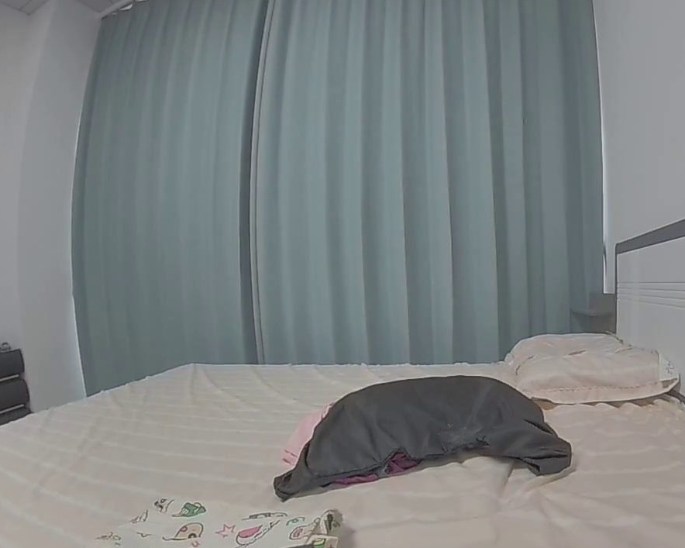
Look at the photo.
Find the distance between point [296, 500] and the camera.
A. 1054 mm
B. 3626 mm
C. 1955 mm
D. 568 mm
D
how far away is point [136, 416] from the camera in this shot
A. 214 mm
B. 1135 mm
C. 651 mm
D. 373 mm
B
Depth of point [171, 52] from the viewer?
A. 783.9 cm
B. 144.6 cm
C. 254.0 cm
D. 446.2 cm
C
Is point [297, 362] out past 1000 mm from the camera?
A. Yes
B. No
A
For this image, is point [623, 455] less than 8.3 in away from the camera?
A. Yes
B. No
B
